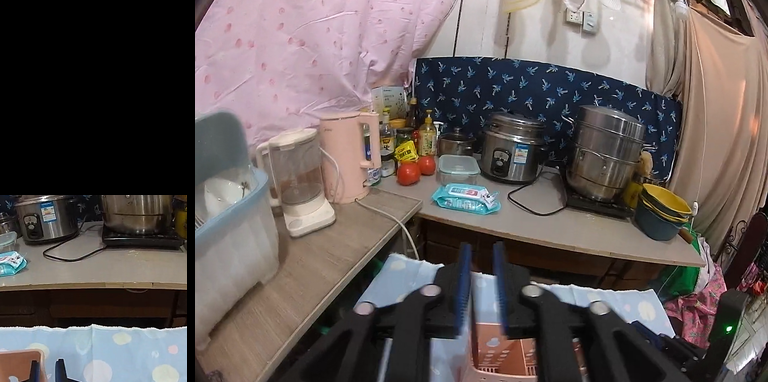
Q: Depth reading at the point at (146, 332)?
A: About 0.355 meters.
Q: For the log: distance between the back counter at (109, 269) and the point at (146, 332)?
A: About 0.221 meters.
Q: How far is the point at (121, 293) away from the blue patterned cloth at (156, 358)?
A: About 0.308 meters.
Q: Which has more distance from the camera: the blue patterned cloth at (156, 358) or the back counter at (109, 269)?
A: The back counter.
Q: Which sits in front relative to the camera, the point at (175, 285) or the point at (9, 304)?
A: The point at (175, 285).
